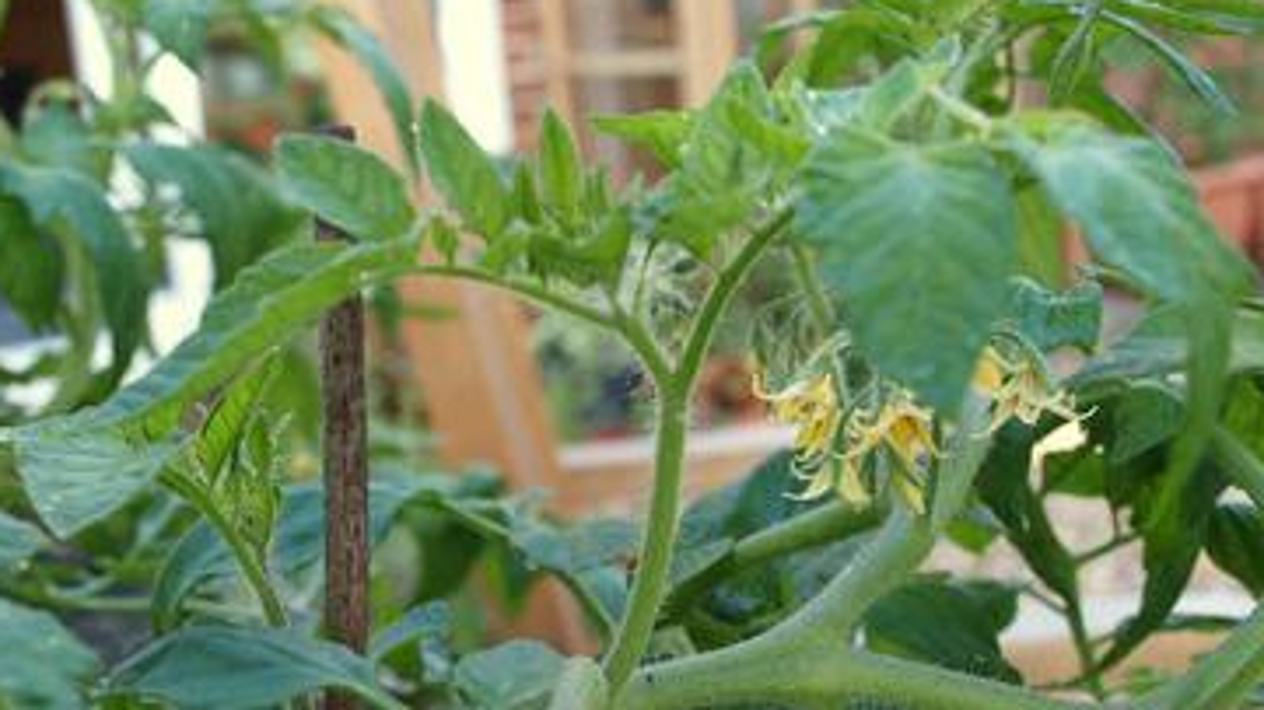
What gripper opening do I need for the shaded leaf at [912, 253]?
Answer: 0.049 m
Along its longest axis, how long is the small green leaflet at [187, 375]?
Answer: 0.120 m
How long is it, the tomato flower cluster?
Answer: 0.079 m
